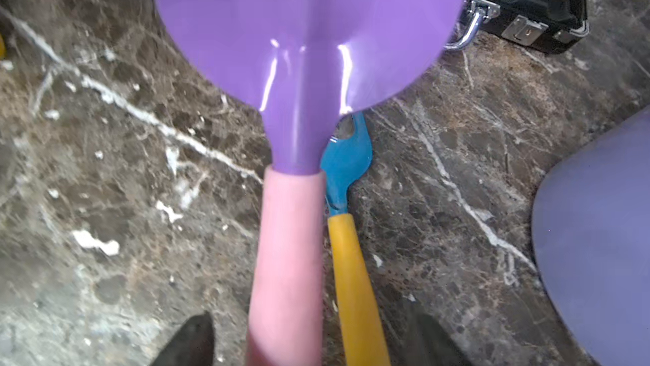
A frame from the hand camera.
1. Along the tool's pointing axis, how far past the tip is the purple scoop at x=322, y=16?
2.7 cm
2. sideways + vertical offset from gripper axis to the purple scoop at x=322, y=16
0.3 cm right and 7.4 cm up
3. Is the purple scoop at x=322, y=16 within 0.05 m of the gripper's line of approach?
No
